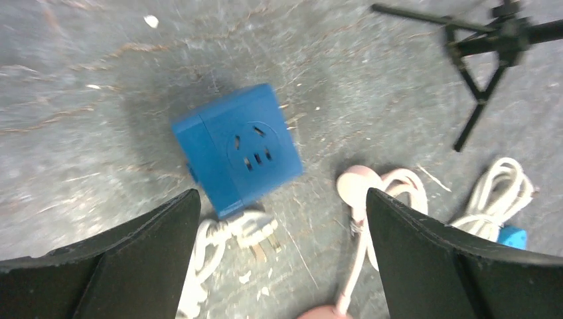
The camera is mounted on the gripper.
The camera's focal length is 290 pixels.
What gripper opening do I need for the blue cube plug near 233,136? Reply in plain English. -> The blue cube plug near 233,136 has a width of 0.059 meters.
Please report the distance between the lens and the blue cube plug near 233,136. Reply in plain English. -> The camera depth at the blue cube plug near 233,136 is 0.156 meters.
